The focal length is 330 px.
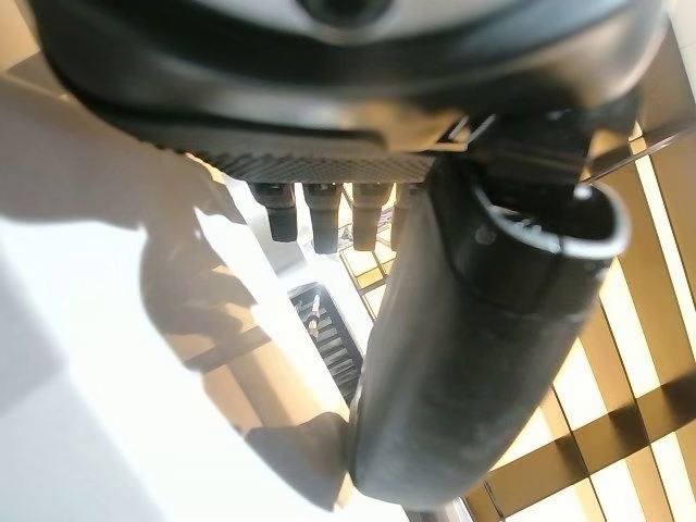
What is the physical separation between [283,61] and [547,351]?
59 mm

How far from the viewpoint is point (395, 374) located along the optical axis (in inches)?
2.69

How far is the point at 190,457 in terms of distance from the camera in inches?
2.36

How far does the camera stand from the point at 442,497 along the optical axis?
8.4cm

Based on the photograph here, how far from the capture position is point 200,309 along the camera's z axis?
81 millimetres

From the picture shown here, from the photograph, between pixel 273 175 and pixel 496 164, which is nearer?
pixel 496 164

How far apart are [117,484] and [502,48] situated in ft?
0.263

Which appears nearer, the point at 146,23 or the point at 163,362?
the point at 146,23

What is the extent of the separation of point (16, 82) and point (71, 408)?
65mm

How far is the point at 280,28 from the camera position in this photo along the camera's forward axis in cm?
4.2

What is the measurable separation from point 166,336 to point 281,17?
2.32 inches

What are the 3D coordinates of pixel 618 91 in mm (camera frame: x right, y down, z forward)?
(38, -28, 50)

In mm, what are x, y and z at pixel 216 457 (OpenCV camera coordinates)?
(-28, 35, 65)

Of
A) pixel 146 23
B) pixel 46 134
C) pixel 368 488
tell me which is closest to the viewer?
pixel 146 23

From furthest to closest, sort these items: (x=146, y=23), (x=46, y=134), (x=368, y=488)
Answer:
(x=368, y=488), (x=46, y=134), (x=146, y=23)

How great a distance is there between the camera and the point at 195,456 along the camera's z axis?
2.39 inches

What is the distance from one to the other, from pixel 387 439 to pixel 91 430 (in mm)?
55

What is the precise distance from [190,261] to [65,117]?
0.126 ft

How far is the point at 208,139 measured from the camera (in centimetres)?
6.1

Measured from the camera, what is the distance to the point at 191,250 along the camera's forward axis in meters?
0.090

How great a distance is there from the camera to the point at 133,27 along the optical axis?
1.66 inches

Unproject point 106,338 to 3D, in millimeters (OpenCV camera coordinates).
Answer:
(-43, 10, 55)

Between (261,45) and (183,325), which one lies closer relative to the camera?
(261,45)
